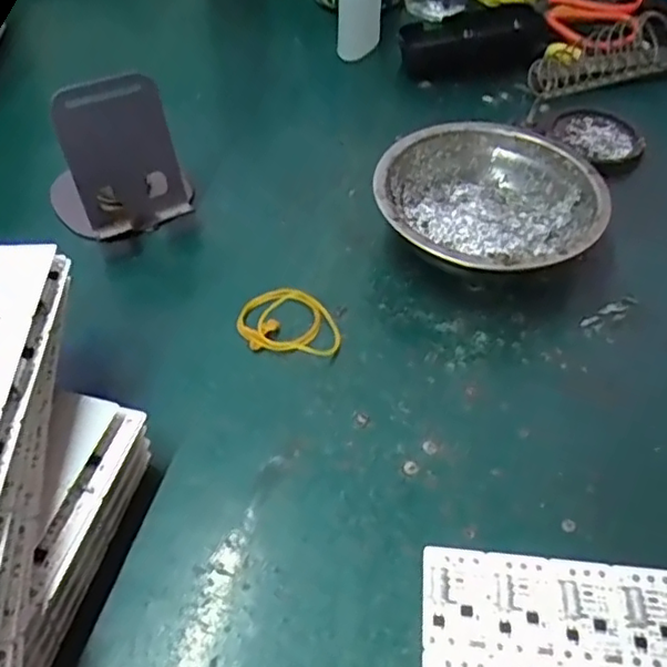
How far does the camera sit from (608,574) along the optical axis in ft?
0.869

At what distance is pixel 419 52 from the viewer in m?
0.480

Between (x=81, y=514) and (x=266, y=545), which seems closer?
(x=81, y=514)

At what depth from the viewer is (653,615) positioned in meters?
0.255

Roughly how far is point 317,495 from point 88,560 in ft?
0.316

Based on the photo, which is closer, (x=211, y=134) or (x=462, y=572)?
(x=462, y=572)

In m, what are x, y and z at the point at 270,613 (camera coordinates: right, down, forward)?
(-0.025, 0.110, 0.254)

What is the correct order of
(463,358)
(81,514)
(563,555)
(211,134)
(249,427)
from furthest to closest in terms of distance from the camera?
(211,134) → (463,358) → (249,427) → (563,555) → (81,514)

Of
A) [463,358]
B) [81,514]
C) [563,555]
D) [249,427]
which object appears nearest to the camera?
[81,514]

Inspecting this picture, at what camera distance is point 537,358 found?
0.339 meters

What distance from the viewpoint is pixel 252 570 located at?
26.5 cm

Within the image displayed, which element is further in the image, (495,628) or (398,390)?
(398,390)

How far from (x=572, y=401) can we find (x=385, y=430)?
0.312 ft

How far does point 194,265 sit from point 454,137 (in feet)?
0.586

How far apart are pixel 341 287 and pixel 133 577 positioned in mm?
187

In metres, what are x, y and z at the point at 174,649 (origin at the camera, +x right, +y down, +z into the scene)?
(-0.061, 0.120, 0.247)

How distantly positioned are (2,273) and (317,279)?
0.173 meters

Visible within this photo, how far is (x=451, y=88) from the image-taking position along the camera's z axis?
492 mm

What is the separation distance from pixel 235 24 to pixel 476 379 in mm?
486

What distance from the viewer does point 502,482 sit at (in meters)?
0.292

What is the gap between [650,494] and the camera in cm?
29.0

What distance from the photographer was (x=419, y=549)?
272 millimetres

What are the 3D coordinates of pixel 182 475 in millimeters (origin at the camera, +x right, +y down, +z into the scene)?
(-68, 64, 293)
